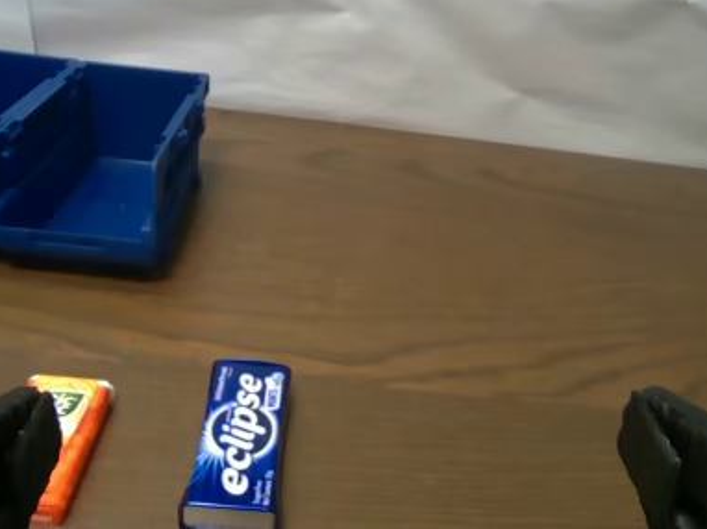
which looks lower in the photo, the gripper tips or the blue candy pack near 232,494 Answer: In the photo, the blue candy pack near 232,494 appears lower than the gripper tips.
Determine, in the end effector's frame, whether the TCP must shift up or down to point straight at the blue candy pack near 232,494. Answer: It's down.
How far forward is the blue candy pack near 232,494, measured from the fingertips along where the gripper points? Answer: About 7.7 cm.
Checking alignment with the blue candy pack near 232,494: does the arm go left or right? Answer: I'd say left.
